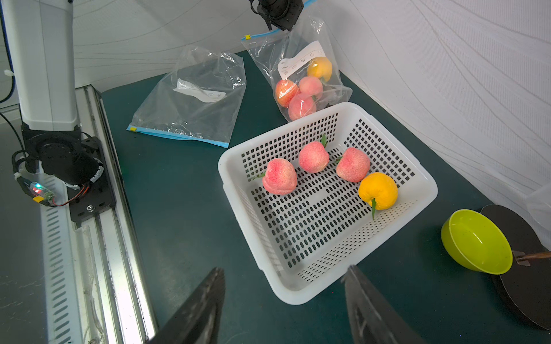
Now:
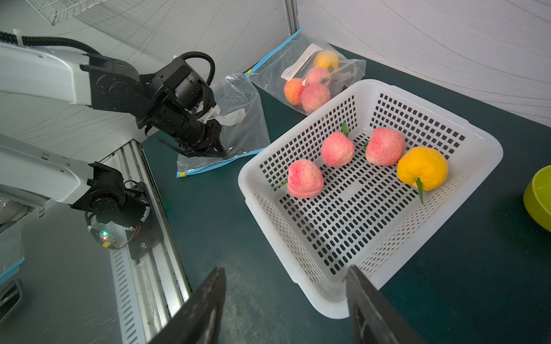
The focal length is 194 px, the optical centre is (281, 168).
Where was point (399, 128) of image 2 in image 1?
[367, 152]
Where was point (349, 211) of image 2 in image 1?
[312, 214]
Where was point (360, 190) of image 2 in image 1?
[325, 198]
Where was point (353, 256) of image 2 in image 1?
[309, 254]
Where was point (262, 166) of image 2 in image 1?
[243, 155]
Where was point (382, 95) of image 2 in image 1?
[360, 121]
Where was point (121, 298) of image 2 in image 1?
[51, 262]
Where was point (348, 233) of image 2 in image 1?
[308, 233]
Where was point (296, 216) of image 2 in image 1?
[265, 209]
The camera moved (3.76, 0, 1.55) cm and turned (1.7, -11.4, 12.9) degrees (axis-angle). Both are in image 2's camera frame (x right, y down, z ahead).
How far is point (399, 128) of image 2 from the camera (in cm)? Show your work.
Same point in image 1: (367, 152)
Lens distortion: small
With the camera's turn undone = (367, 152) rotated by (-1.7, 11.4, -12.9) degrees = (412, 131)
Shift in x = 412 - 399 = 13 px
Pixels from centre = 412 - 281 = 131 px
Depth = (focal length × move right - pixels from centre × move ahead) / shift = (194 × 3.76 - 131 × 1.55) / 13 = (729.44 - 203.05) / 13 = 526.39 / 13 = 40.5 cm
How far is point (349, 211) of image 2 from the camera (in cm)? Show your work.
Same point in image 1: (312, 214)
Lens distortion: small
With the camera's turn undone = (312, 214) rotated by (-1.7, 11.4, -12.9) degrees = (365, 210)
Shift in x = 365 - 349 = 16 px
Pixels from centre = 365 - 281 = 84 px
Depth = (focal length × move right - pixels from centre × move ahead) / shift = (194 × 3.76 - 84 × 1.55) / 16 = (729.44 - 130.2) / 16 = 599.24 / 16 = 37.5 cm
